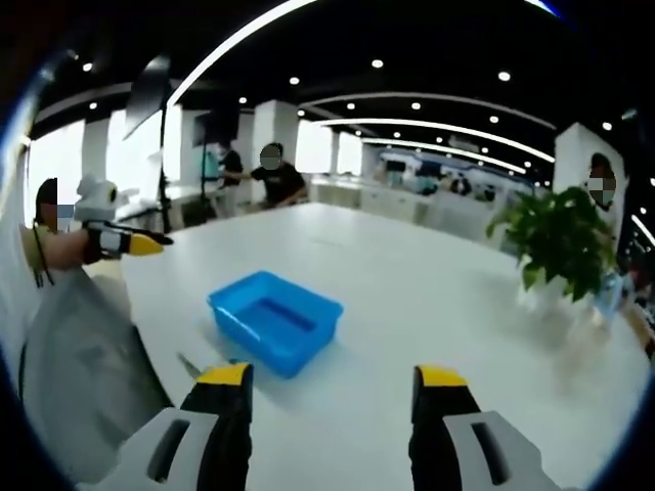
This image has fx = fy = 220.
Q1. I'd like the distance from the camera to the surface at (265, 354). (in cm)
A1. 23.0

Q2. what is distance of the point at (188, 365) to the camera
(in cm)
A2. 21.7

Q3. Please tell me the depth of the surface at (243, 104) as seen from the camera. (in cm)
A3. 322.0

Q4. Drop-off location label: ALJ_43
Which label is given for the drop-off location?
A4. The drop-off location is labelled ALJ_43.

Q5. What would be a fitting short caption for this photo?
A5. Gripper at a white office table

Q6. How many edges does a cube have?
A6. A cube has twelve edges.

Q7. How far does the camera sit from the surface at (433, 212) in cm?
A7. 150.2

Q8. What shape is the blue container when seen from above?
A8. It is roughly rectangular.

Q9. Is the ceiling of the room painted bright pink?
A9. No, it's dark.

